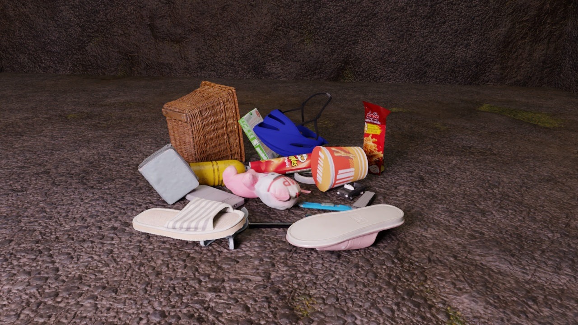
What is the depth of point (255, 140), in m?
1.294
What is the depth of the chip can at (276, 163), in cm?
120.7
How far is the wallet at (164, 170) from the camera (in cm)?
102.0
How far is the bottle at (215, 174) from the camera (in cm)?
115.1
